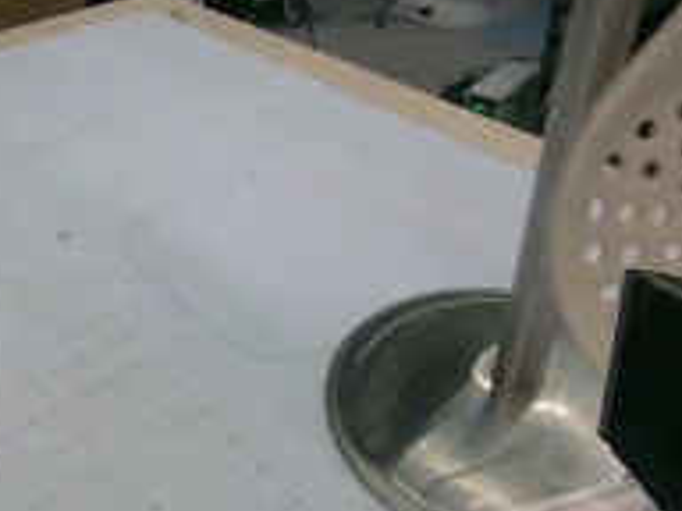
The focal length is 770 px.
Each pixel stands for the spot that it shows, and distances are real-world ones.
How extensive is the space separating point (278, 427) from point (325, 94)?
0.32 m

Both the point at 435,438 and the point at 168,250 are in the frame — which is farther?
the point at 168,250

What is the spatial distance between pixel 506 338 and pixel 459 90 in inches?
75.20

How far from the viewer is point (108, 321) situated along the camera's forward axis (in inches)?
13.79

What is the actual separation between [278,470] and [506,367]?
9.6cm

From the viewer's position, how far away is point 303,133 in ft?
1.69

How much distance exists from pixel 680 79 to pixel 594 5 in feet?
0.10

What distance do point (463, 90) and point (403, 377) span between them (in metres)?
1.90

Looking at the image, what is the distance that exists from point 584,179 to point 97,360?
0.21m

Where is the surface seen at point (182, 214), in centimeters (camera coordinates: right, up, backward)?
(-8.9, 2.3, -42.8)

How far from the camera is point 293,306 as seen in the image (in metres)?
0.36

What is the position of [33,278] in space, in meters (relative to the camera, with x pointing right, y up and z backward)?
(-0.156, -0.012, -0.375)

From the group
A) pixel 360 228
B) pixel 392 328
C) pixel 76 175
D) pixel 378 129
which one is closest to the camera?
pixel 392 328

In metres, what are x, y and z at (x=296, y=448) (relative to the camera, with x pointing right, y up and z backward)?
(-0.018, -0.074, -0.296)

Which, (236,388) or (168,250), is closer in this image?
(236,388)

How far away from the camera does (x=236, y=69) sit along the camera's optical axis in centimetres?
60.1

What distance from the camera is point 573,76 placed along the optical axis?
0.786ft

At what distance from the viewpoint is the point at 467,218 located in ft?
1.43

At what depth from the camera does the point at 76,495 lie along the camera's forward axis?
0.27 meters

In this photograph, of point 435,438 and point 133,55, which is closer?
point 435,438

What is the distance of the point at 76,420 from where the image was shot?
0.30 metres

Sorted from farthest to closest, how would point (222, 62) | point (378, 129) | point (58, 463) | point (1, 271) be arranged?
1. point (222, 62)
2. point (378, 129)
3. point (1, 271)
4. point (58, 463)

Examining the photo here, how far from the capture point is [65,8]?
1976mm
